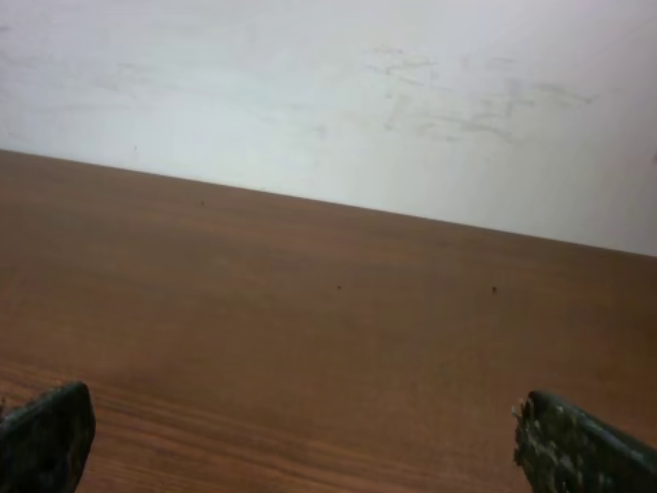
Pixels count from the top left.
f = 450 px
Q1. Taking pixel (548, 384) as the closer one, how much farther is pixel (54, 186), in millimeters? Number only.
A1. 201

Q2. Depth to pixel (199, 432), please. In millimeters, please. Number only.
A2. 283

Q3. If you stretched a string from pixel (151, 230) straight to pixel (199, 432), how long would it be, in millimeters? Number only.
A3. 287

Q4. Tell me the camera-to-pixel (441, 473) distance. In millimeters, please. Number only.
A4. 282

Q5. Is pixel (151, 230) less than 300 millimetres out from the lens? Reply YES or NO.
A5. NO

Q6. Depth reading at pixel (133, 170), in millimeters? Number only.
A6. 652

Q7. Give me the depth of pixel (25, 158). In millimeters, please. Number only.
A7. 642

